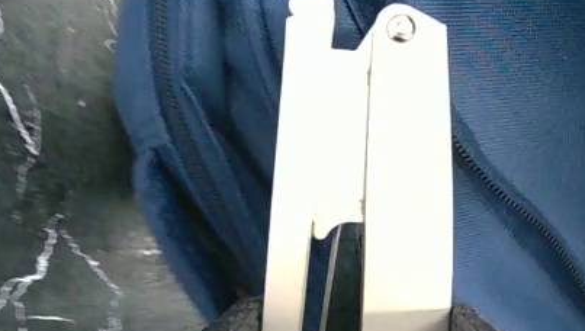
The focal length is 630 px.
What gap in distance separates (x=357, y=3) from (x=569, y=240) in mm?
102

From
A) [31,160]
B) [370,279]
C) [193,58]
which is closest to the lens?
[370,279]

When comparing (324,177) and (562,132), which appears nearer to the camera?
(324,177)

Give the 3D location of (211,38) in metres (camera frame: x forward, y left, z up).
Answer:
(0.178, 0.021, 0.034)

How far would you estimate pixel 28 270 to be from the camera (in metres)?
0.266

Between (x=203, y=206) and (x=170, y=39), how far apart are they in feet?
0.167

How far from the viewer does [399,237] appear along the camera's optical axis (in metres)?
0.133

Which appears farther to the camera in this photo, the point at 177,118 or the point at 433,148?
the point at 177,118

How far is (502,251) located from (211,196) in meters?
0.093

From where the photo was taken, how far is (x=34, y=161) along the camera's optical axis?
0.854ft

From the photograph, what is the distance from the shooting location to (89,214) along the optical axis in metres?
0.268

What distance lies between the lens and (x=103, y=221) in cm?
27.0

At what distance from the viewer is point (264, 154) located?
0.598ft

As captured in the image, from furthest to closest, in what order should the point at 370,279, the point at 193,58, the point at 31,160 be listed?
the point at 31,160, the point at 193,58, the point at 370,279

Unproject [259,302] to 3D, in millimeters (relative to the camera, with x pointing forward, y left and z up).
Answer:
(140, 7, -31)

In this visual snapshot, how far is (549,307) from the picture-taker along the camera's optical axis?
20.0 centimetres

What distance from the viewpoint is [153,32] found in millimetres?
176

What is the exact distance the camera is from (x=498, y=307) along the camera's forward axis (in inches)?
7.76

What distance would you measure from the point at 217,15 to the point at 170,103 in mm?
27

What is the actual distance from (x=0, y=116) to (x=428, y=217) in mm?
187

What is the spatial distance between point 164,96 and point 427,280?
93 millimetres

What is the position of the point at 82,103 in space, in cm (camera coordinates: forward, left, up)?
(26.0, 8.1, 2.3)

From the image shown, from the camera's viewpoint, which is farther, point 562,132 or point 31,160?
point 31,160
